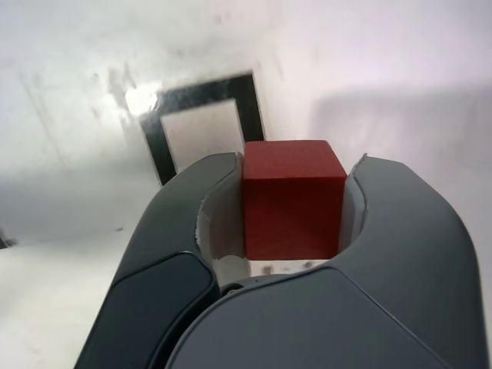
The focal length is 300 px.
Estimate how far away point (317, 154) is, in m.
0.123
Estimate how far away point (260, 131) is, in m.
0.245
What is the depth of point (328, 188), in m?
0.106
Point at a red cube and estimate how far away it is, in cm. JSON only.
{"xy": [293, 178], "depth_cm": 10.6}
